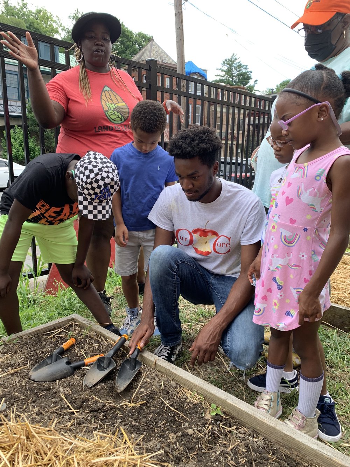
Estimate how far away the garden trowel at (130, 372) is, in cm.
183.3
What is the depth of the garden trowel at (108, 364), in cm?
184.9
